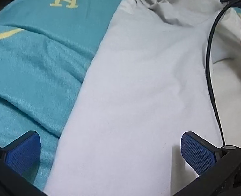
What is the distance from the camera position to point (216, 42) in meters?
0.33

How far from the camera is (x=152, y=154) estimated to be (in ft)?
0.57

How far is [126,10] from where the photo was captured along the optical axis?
13.09 inches

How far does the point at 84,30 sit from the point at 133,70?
0.09 m

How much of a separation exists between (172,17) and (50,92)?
0.771 feet

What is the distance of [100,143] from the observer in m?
0.17

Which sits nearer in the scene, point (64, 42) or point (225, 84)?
point (64, 42)

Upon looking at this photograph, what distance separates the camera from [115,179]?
15.2 centimetres

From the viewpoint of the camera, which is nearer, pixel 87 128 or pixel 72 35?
pixel 87 128

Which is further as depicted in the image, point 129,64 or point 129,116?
point 129,64

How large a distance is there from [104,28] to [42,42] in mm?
105

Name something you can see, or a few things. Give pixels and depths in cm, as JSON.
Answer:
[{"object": "white T-shirt", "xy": [141, 78], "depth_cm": 22.8}, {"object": "teal blanket", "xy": [20, 59], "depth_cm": 20.6}]

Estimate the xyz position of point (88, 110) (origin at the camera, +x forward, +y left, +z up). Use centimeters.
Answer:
(18.5, 2.5, -1.0)

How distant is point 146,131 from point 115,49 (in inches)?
4.04

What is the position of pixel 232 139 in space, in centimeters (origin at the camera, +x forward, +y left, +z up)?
(22.3, -11.5, -4.4)

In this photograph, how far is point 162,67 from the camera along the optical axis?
0.830 feet

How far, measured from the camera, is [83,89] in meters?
0.20

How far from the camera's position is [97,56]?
0.761 feet
